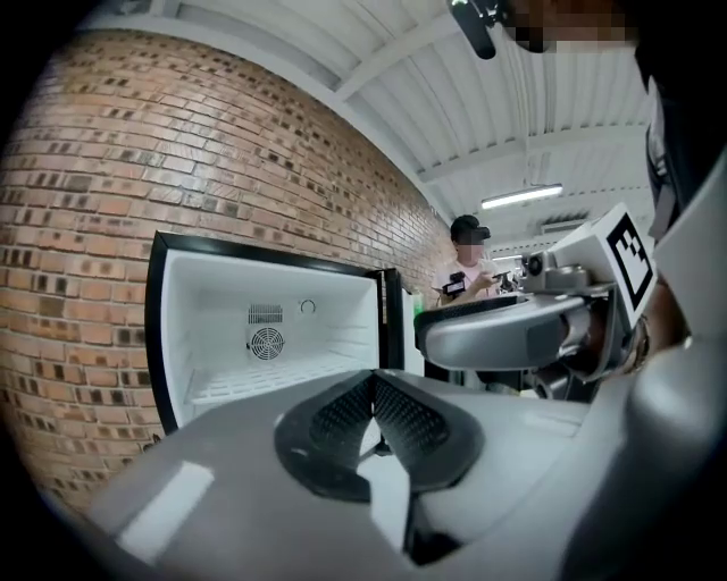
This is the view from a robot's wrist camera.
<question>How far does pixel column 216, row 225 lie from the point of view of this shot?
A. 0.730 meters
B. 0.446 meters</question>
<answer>B</answer>
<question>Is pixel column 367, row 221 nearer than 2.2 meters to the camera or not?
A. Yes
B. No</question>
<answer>A</answer>
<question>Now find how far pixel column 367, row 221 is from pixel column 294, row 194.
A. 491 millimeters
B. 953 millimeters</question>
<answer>A</answer>
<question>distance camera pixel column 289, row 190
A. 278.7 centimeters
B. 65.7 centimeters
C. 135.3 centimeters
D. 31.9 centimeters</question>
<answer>B</answer>
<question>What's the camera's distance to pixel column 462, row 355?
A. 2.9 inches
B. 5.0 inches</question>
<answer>A</answer>
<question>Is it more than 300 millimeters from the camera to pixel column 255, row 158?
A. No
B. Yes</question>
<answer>B</answer>
